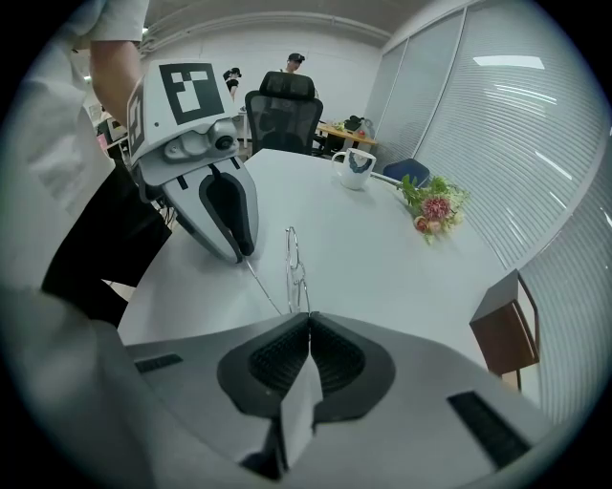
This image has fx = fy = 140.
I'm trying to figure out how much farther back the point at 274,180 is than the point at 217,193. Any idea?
170 millimeters.
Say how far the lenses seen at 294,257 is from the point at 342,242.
84 millimeters.
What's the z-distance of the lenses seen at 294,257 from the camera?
194 millimeters.
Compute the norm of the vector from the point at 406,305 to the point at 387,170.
1205 millimeters.
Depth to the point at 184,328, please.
110 millimeters.
